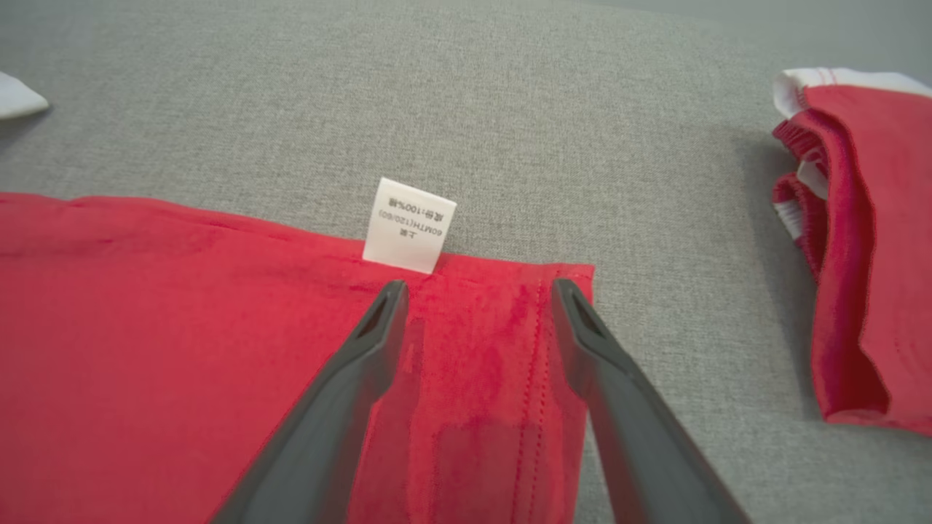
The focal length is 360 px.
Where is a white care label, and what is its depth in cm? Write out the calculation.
Location: (412, 213)
Endpoints: (370, 217), (444, 241)
Size in pixels = √((444 - 370)² + (241 - 217)²) = 78 px
Real size ≈ 2.6 cm
Distance = focal length × real size / size in pixels = 360 × 2.6 / 78 = 12.0 cm
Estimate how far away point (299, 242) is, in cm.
13.7
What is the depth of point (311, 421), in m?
0.064
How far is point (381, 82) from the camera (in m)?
0.187
